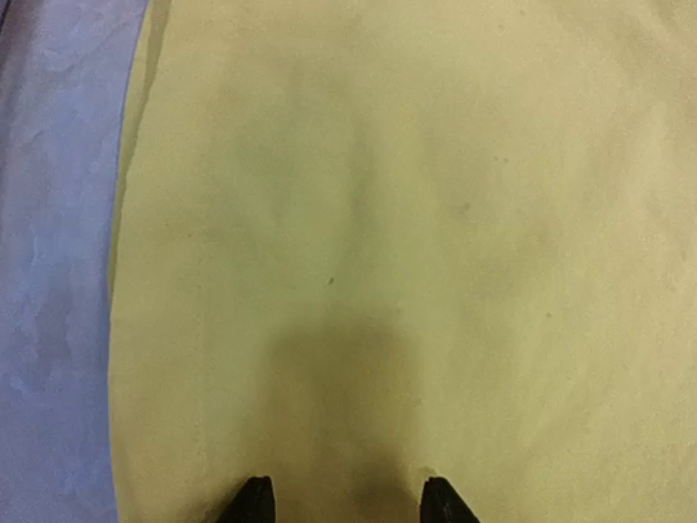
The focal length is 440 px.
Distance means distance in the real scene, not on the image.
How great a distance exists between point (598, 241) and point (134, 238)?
0.423 feet

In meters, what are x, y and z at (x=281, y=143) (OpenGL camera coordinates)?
(-0.018, 0.031, -0.113)

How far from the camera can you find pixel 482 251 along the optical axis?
0.107 m

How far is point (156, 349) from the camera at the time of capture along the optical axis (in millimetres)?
112

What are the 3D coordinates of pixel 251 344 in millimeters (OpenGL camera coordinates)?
(-24, -21, -107)

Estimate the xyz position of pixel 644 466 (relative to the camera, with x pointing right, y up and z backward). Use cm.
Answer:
(8.0, -5.4, -9.0)

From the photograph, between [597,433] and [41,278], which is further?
[41,278]

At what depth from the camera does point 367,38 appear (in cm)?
11.6

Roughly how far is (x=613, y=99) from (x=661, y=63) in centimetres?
2.8

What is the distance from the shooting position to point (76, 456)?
0.110 m

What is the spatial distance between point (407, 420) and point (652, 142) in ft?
0.350

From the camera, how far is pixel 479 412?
3.95 inches

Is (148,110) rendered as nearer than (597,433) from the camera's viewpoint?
No

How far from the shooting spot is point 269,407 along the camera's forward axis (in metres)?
0.104

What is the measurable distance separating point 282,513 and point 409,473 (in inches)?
1.35

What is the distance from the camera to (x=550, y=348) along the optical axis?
102 mm

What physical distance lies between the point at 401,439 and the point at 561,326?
0.050m

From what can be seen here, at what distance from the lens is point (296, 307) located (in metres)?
0.108

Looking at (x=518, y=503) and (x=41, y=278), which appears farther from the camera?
(x=41, y=278)

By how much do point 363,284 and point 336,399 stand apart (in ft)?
0.097

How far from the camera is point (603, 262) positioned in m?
0.103
